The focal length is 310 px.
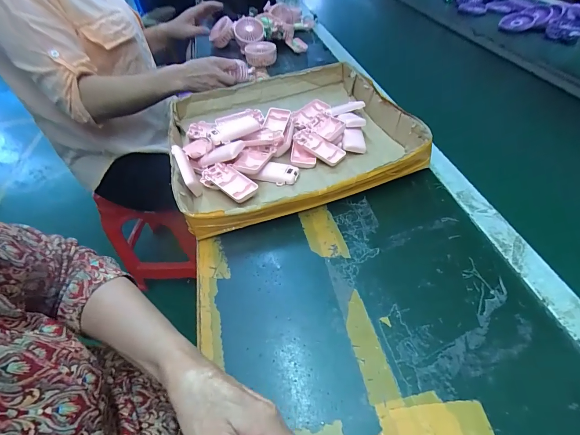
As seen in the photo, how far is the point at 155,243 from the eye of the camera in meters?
1.516

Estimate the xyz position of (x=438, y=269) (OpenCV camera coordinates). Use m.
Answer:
(0.193, 0.067, 0.403)

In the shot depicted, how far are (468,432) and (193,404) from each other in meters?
0.247

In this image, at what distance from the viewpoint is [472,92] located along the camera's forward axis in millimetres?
1155

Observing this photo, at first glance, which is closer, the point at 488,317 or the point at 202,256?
the point at 488,317

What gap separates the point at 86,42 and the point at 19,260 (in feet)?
2.011

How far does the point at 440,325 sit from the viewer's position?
35.2 cm

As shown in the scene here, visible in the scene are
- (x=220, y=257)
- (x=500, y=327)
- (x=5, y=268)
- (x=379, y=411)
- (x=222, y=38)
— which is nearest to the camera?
(x=5, y=268)

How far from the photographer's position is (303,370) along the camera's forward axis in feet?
1.079

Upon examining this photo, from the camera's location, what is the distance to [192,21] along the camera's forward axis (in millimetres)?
916

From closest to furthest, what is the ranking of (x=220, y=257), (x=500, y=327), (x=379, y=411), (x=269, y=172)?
(x=379, y=411)
(x=500, y=327)
(x=220, y=257)
(x=269, y=172)

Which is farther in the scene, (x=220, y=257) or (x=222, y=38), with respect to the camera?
(x=222, y=38)

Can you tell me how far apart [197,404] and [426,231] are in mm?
359

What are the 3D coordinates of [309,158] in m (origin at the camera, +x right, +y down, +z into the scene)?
(0.035, -0.105, 0.552)

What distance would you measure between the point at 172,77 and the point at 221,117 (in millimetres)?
177

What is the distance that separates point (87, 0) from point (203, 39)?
0.350 m

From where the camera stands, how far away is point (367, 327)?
35.6 centimetres

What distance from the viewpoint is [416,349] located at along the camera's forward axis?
0.336 metres

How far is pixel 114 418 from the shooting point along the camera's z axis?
0.961 ft

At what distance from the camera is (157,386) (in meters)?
0.360

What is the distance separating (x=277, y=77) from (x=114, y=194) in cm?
56.8

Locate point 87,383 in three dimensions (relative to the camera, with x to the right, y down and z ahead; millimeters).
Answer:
(-159, 130, 243)

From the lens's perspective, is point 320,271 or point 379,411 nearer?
point 379,411
